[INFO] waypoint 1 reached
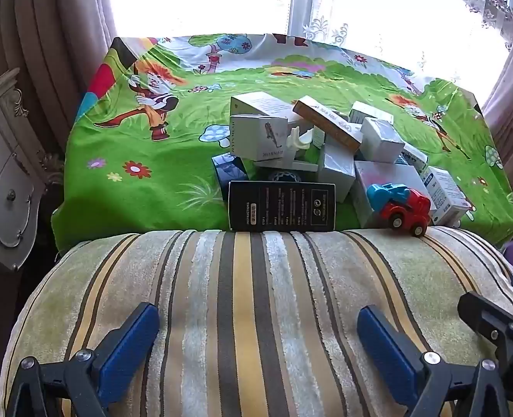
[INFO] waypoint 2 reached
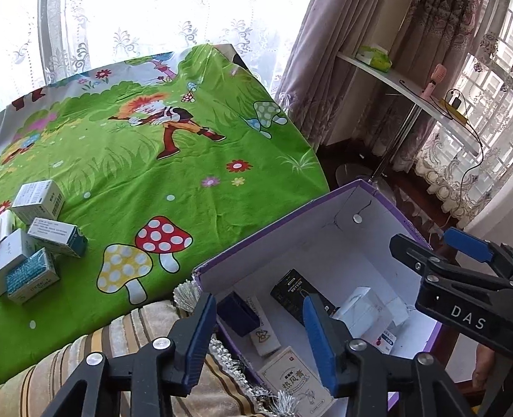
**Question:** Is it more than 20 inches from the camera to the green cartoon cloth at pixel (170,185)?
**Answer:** No.

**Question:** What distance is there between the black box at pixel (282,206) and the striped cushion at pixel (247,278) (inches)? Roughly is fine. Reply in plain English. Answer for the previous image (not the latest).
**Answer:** The actual distance between the black box at pixel (282,206) and the striped cushion at pixel (247,278) is close to 3 inches.

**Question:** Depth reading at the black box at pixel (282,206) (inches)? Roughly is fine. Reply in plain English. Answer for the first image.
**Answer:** In camera coordinates, the black box at pixel (282,206) has a depth of 7 inches.

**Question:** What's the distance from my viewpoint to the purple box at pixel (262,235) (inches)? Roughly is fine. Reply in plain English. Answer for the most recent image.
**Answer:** The z-distance from the camera to the purple box at pixel (262,235) is 10 inches.

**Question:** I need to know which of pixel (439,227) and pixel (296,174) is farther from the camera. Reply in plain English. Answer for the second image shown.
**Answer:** Between pixel (439,227) and pixel (296,174), the object deeper in the scene is pixel (439,227).

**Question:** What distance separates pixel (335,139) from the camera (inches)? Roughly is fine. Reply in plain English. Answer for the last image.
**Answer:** Looking through the camera, pixel (335,139) is about 57 inches away.

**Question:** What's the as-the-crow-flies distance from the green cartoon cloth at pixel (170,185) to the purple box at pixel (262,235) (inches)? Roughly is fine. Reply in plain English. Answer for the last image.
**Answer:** Measured in 3D, the distance from the green cartoon cloth at pixel (170,185) to the purple box at pixel (262,235) is 5 inches.

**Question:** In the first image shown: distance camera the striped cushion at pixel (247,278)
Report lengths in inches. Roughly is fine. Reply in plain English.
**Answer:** The striped cushion at pixel (247,278) appears at a camera distance of 5 inches.

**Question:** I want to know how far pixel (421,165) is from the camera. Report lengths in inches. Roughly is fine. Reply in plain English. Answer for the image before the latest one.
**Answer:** The camera depth at pixel (421,165) is 10 inches.

